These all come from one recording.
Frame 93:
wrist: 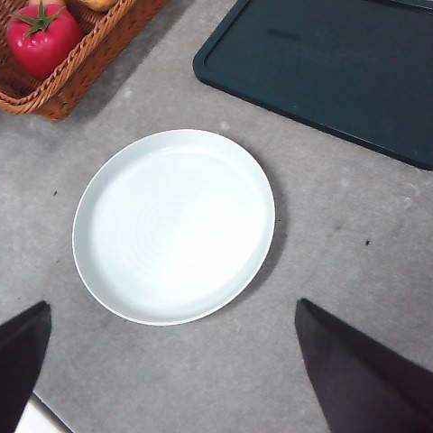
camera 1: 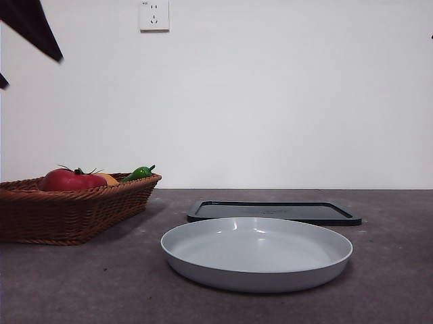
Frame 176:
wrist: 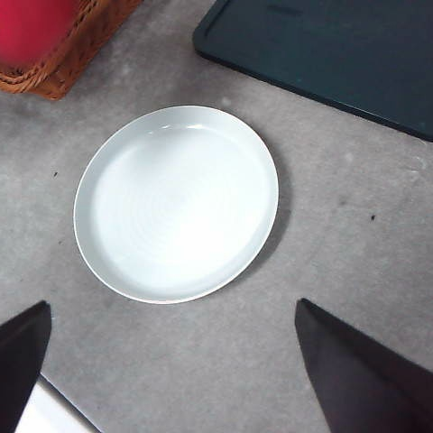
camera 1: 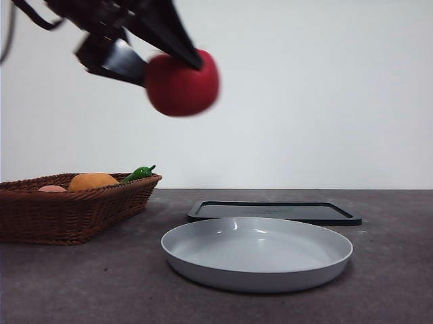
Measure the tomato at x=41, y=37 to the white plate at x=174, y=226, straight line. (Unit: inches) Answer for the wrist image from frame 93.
10.3 in

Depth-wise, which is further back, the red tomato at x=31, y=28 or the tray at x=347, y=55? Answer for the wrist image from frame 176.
the tray

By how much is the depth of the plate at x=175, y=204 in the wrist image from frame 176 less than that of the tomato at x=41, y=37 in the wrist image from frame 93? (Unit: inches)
3.1 in

